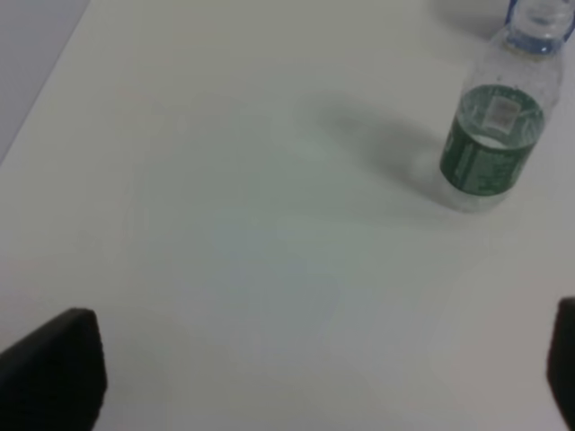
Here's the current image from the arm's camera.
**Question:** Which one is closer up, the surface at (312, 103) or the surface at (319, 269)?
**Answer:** surface at (319, 269)

